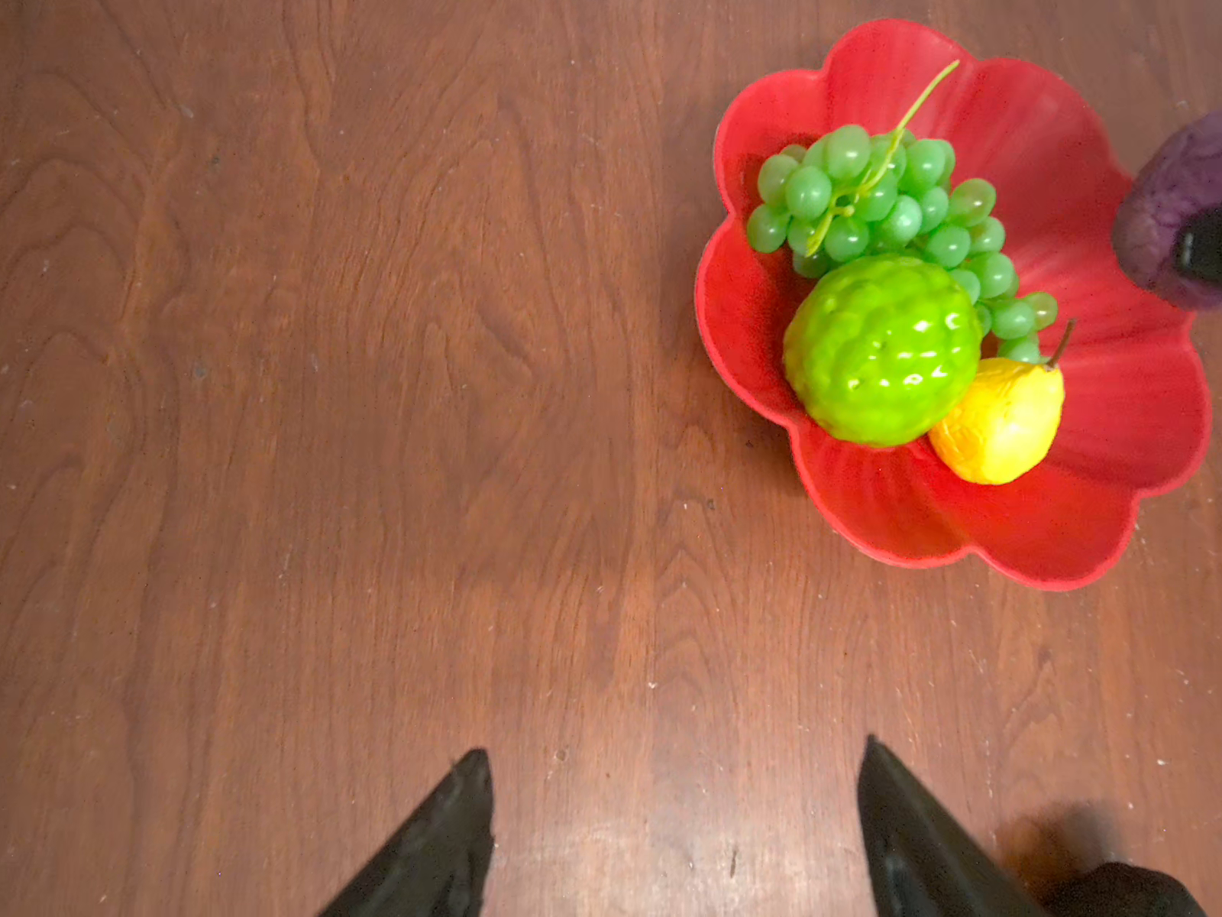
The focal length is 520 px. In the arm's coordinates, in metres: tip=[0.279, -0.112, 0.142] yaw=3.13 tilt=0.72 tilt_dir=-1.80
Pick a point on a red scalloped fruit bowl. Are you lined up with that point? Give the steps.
Red scalloped fruit bowl: at (1050, 526)
Spot straight below the gripper: (620, 676)
Gap right in the image ≈ 0.189 m
Gap up in the image ≈ 0.058 m
Image right, in the arm's axes = (cos(yaw), sin(yaw)) = (cos(3.13), sin(3.13)) = (-1.000, 0.012)
Image up, in the arm's axes = (-sin(yaw), cos(yaw)) = (-0.012, -1.000)
Move = gap right × image right + gap up × image up = 0.189 × (-1.000, 0.012) + 0.058 × (-0.012, -1.000) = (-0.190, -0.056) m
Goal = tip + move = (0.279, -0.112) + (-0.190, -0.056) = (0.089, -0.168) m
Distance to move = √((-0.190)² + (-0.056)²) = 0.198 m
Lined up (within 0.02 m)? 0.198 ≥ 0.02, so no
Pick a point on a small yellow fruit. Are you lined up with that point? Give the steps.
Small yellow fruit: at (994, 434)
Spot straight below the gripper: (620, 676)
Gap right in the image ≈ 0.160 m
Gap up in the image ≈ 0.095 m
Image right, in the arm's axes = (cos(yaw), sin(yaw)) = (cos(3.13), sin(3.13)) = (-1.000, 0.012)
Image up, in the arm's axes = (-sin(yaw), cos(yaw)) = (-0.012, -1.000)
Move = gap right × image right + gap up × image up = 0.160 × (-1.000, 0.012) + 0.095 × (-0.012, -1.000) = (-0.161, -0.093) m
Goal = tip + move = (0.279, -0.112) + (-0.161, -0.093) = (0.118, -0.205) m
Distance to move = √((-0.161)² + (-0.093)²) = 0.186 m
Lined up (within 0.02 m)? 0.186 ≥ 0.02, so no
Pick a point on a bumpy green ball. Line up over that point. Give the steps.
Bumpy green ball: at (882, 341)
Spot straight below the gripper: (620, 676)
Gap right in the image ≈ 0.095 m
Gap up in the image ≈ 0.120 m
Image right, in the arm's axes = (cos(yaw), sin(yaw)) = (cos(3.13), sin(3.13)) = (-1.000, 0.012)
Image up, in the arm's axes = (-sin(yaw), cos(yaw)) = (-0.012, -1.000)
Move = gap right × image right + gap up × image up = 0.095 × (-1.000, 0.012) + 0.120 × (-0.012, -1.000) = (-0.096, -0.119) m
Goal = tip + move = (0.279, -0.112) + (-0.096, -0.119) = (0.183, -0.231) m
Distance to move = √((-0.096)² + (-0.119)²) = 0.153 m
Lined up to begin with (within 0.02 m)? 0.153 ≥ 0.02, so no
